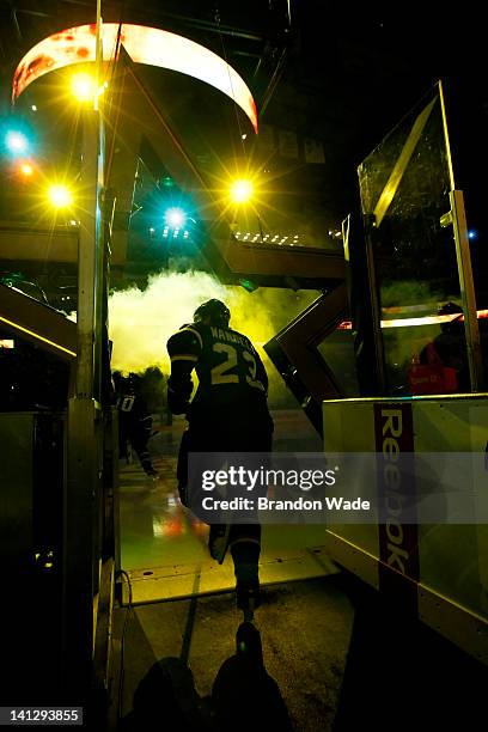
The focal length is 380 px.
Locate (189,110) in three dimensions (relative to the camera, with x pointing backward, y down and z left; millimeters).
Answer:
(-6250, -4178, 890)

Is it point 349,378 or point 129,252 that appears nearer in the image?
point 129,252

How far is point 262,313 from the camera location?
1883 centimetres

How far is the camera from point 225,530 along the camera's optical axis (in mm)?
2496

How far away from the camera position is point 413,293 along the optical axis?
12719 mm

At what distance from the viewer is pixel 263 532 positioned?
396 cm

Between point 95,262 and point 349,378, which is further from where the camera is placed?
point 349,378

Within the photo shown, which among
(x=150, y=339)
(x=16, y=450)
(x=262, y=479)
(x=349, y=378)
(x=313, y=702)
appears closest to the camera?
(x=16, y=450)

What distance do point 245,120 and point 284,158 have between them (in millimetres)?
8841

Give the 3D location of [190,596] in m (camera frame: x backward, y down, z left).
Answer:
(-2.65, 1.60, 0.37)

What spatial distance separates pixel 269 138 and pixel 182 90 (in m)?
9.11

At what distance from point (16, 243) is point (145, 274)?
11.2 m

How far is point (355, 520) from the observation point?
290 centimetres

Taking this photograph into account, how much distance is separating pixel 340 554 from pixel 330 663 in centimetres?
119

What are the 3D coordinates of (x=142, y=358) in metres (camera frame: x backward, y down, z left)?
(-10.80, -0.22, 2.86)

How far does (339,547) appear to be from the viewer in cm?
309

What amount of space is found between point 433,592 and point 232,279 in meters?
3.71

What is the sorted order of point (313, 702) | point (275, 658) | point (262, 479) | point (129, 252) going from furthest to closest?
point (129, 252), point (262, 479), point (275, 658), point (313, 702)

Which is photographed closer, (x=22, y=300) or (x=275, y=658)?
(x=275, y=658)

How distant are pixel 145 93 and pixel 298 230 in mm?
13671

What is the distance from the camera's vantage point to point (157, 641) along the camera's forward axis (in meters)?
2.14

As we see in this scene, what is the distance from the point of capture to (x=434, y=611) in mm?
2068

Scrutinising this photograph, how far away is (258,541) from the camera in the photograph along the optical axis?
2461 millimetres
